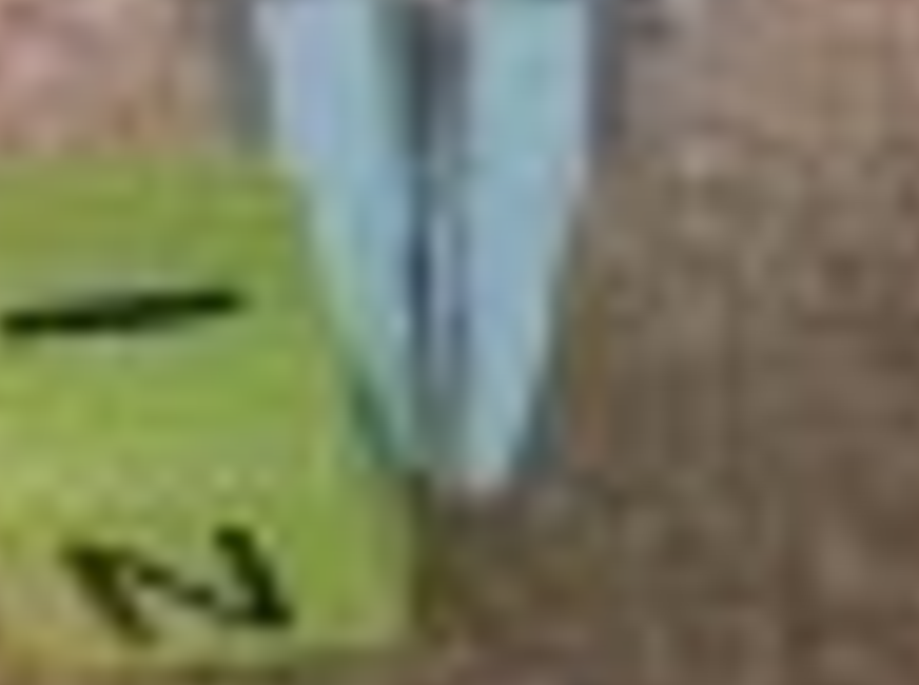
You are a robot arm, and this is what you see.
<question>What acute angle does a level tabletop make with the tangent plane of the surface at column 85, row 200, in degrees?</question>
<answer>78°</answer>
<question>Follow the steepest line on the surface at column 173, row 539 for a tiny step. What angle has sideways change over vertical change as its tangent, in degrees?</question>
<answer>1°</answer>
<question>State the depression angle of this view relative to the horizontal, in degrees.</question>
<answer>60°</answer>
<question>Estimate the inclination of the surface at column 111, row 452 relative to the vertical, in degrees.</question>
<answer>83°</answer>
